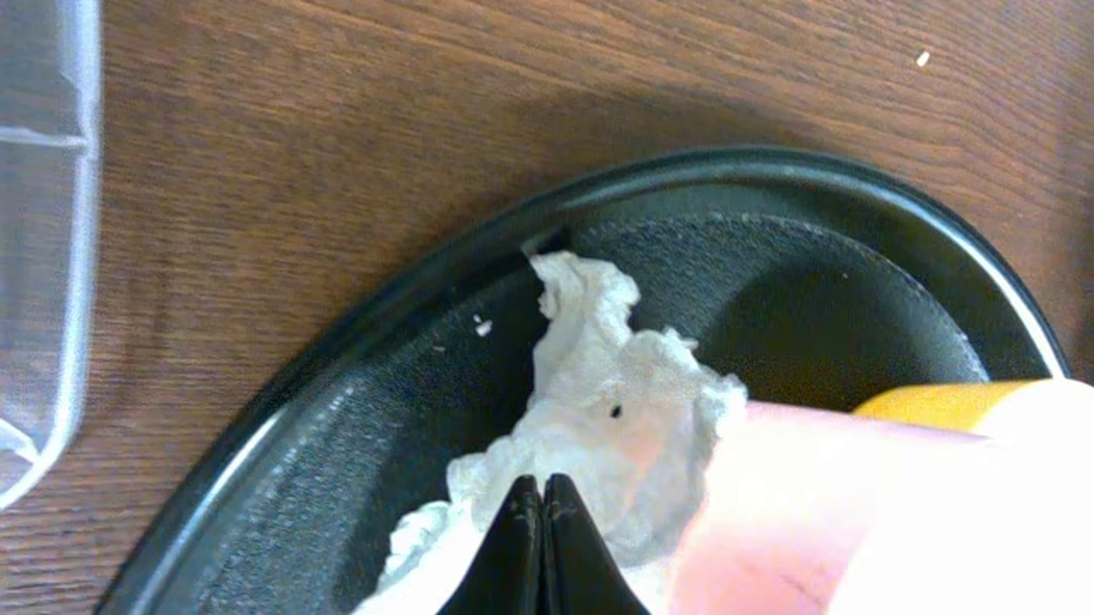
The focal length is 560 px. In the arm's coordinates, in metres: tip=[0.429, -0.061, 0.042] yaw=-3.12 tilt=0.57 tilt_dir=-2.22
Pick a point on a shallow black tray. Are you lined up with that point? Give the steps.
Shallow black tray: pixel (841, 292)
Spot straight below the gripper: (470, 434)
Error right in the picture ≈ 0.131 m
Error up in the picture ≈ 0.038 m
Picture right, in the arm's axes = (cos(yaw), sin(yaw)) = (cos(-3.12), sin(-3.12)) = (-1.000, -0.022)
Picture up, in the arm's axes = (-sin(yaw), cos(yaw)) = (0.022, -1.000)
Move = error right * picture right + error up * picture up = 0.131 * (-1.000, -0.022) + 0.038 * (0.022, -1.000) = (-0.130, -0.041) m
New position = tip + move = (0.429, -0.061) + (-0.130, -0.041) = (0.299, -0.102) m
Length of the move = sqrt((-0.130)^2 + (-0.041)^2) = 0.136 m
Lined up (within 0.02 m)? 0.136 >= 0.02, so no
